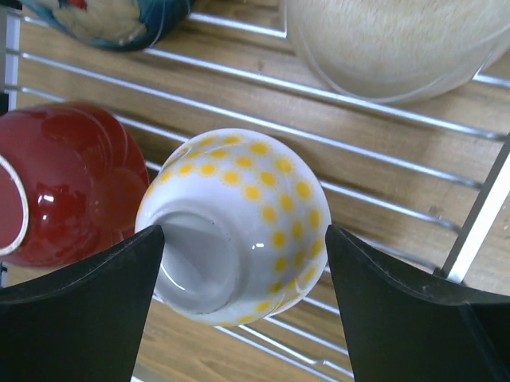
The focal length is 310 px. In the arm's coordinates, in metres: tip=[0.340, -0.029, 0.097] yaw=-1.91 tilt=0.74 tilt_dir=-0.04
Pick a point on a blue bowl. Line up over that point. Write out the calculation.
Blue bowl: pixel (123, 25)
Going straight down, the gripper lands at: (243, 234)
Gap right in the image ≈ -0.069 m
Gap up in the image ≈ 0.104 m
Image right, in the arm's axes = (cos(yaw), sin(yaw)) = (cos(-1.91), sin(-1.91)) = (-0.333, -0.943)
Image up, in the arm's axes = (-sin(yaw), cos(yaw)) = (0.943, -0.333)
Move = gap right × image right + gap up × image up = -0.069 × (-0.333, -0.943) + 0.104 × (0.943, -0.333) = (0.121, 0.030) m
Target = tip + move = (0.340, -0.029) + (0.121, 0.030) = (0.461, 0.001) m
Distance to move = √(0.121² + 0.030²) = 0.125 m
Lined up already (within 0.02 m)? 0.125 ≥ 0.02, so no
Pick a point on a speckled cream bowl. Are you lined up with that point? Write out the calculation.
Speckled cream bowl: pixel (240, 207)
Going straight down, the gripper lands at: (243, 234)
Gap right in the image ≈ 0.002 m
Gap up in the image ≈ 0.016 m
Image right, in the arm's axes = (cos(yaw), sin(yaw)) = (cos(-1.91), sin(-1.91)) = (-0.333, -0.943)
Image up, in the arm's axes = (-sin(yaw), cos(yaw)) = (0.943, -0.333)
Move = gap right × image right + gap up × image up = 0.002 × (-0.333, -0.943) + 0.016 × (0.943, -0.333) = (0.014, -0.007) m
Target = tip + move = (0.340, -0.029) + (0.014, -0.007) = (0.354, -0.036) m
Distance to move = √(0.014² + (-0.007)²) = 0.016 m
Lined up (within 0.02 m)? 0.016 < 0.02, so yes
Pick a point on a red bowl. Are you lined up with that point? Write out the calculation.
Red bowl: pixel (75, 178)
Going straight down, the gripper lands at: (243, 234)
Gap right in the image ≈ -0.098 m
Gap up in the image ≈ 0.024 m
Image right, in the arm's axes = (cos(yaw), sin(yaw)) = (cos(-1.91), sin(-1.91)) = (-0.333, -0.943)
Image up, in the arm's axes = (-sin(yaw), cos(yaw)) = (0.943, -0.333)
Move = gap right × image right + gap up × image up = -0.098 × (-0.333, -0.943) + 0.024 × (0.943, -0.333) = (0.055, 0.084) m
Target = tip + move = (0.340, -0.029) + (0.055, 0.084) = (0.395, 0.055) m
Distance to move = √(0.055² + 0.084²) = 0.100 m
Lined up (within 0.02 m)? 0.100 ≥ 0.02, so no
